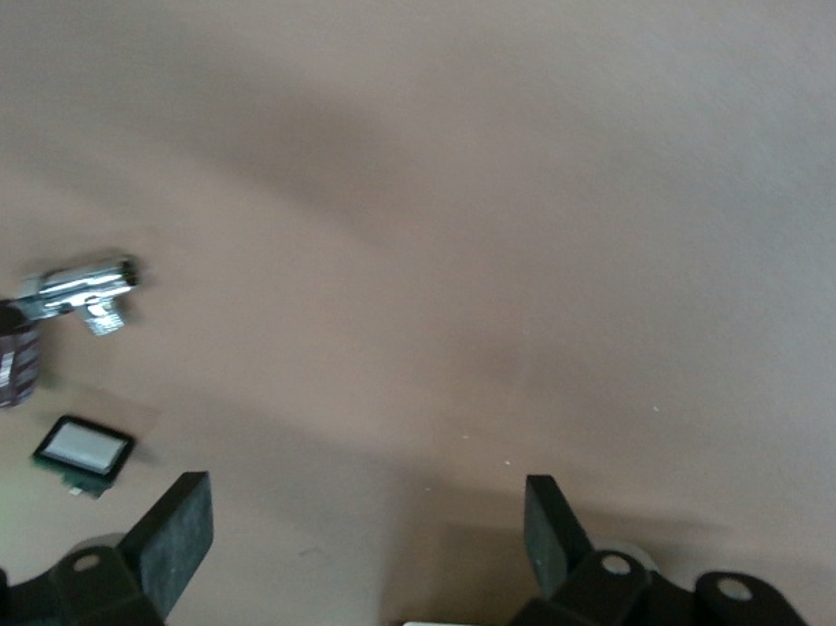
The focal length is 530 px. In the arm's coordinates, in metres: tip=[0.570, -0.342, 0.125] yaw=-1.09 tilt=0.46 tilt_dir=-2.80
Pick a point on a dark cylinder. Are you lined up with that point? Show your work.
Dark cylinder: pixel (8, 358)
Spot straight below the gripper: (397, 288)
Gap right in the picture: about -0.215 m
Gap up in the picture: about -0.037 m
Picture right, in the arm's axes = (cos(yaw), sin(yaw)) = (cos(-1.09), sin(-1.09)) = (0.462, -0.887)
Picture up, in the arm's axes = (-sin(yaw), cos(yaw)) = (0.887, 0.462)
Move = gap right * picture right + gap up * picture up = -0.215 * (0.462, -0.887) + (-0.037) * (0.887, 0.462) = (-0.132, 0.174) m
Goal = tip + move = (0.570, -0.342) + (-0.132, 0.174) = (0.438, -0.168) m
Length of the move = sqrt((-0.132)^2 + 0.174^2) = 0.218 m
Lined up (within 0.02 m)? 0.218 >= 0.02, so no
